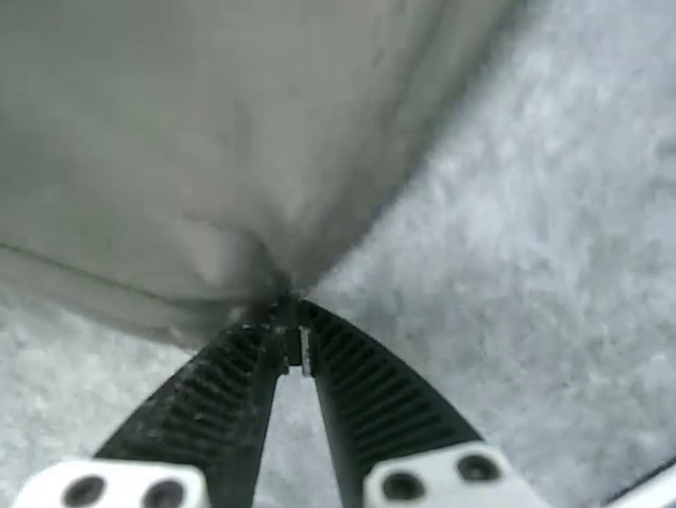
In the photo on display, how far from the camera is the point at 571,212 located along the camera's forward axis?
0.384 feet

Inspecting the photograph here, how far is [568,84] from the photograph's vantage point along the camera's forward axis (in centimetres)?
10.6

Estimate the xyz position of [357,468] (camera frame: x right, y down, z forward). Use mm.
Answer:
(3, 36, 82)

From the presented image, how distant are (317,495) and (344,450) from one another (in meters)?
0.08

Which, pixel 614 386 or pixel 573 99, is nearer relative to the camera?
pixel 573 99

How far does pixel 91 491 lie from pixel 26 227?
0.07 metres

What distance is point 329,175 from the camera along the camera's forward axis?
113 mm

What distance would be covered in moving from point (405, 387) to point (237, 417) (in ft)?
0.11

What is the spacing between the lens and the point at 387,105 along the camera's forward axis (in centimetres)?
10.6

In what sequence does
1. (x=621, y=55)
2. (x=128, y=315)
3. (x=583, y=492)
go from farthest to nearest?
(x=583, y=492) > (x=128, y=315) > (x=621, y=55)

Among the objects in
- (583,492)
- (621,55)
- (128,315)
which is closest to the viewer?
(621,55)

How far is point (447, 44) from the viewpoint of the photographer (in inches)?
3.95

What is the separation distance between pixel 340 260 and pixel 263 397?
0.04m

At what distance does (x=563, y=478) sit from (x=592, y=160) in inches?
3.87

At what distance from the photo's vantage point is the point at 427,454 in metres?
0.08

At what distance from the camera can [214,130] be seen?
110 mm

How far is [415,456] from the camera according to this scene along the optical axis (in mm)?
79

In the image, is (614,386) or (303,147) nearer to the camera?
(303,147)

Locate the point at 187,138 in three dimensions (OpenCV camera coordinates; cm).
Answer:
(-3.5, -2.7, 11.1)

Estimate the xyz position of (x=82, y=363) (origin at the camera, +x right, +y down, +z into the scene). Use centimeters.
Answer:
(-7.1, 3.1, 13.6)

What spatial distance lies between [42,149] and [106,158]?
0.01 m

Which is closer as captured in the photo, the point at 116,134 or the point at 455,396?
the point at 116,134

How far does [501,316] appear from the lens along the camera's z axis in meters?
0.13
